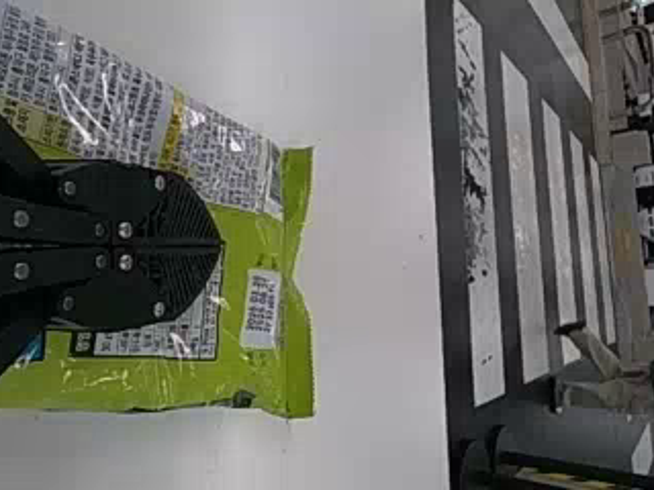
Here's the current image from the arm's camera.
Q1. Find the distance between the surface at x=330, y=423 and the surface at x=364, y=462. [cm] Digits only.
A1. 5.4

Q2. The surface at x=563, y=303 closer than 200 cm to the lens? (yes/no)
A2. no

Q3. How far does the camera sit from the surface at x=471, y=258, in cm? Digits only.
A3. 230.0

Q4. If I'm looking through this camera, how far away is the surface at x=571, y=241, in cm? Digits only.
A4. 397.4

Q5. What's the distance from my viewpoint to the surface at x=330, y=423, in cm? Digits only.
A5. 32.1

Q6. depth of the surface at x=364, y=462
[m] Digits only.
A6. 0.345

